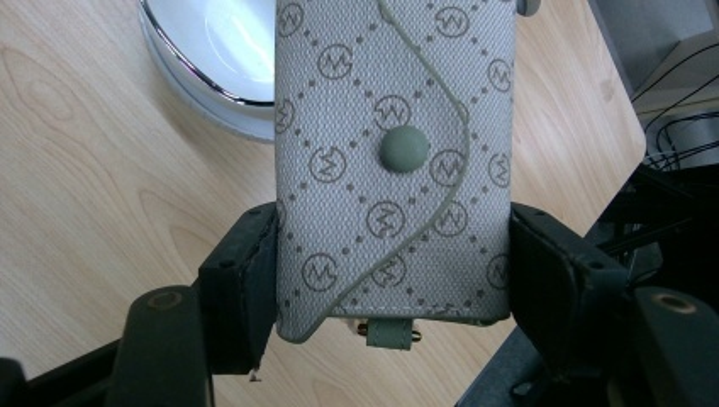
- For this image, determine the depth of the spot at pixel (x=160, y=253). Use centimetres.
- 22.6cm.
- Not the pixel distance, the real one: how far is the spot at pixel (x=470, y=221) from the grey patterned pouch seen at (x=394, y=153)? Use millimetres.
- 23mm.
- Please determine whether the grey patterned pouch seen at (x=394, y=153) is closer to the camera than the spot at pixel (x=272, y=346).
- Yes.
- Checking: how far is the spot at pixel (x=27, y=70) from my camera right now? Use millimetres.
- 200mm.
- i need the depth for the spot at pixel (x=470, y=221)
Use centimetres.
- 8.3cm.
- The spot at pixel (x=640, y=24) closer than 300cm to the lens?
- Yes.
